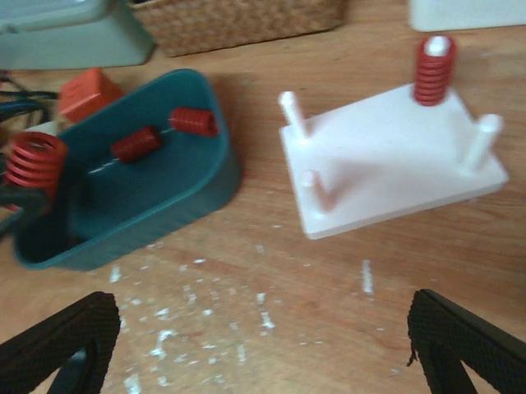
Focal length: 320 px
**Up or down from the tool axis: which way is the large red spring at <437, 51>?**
up

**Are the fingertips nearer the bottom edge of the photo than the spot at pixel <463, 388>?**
no

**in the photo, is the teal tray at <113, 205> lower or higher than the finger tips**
higher

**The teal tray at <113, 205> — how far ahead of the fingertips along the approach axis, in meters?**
approx. 0.258 meters

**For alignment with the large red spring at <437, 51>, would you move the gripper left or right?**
right

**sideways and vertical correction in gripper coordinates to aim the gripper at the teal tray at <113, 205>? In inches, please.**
7.1 inches left / 4.3 inches down

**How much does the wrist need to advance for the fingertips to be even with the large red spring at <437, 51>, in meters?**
approx. 0.195 meters

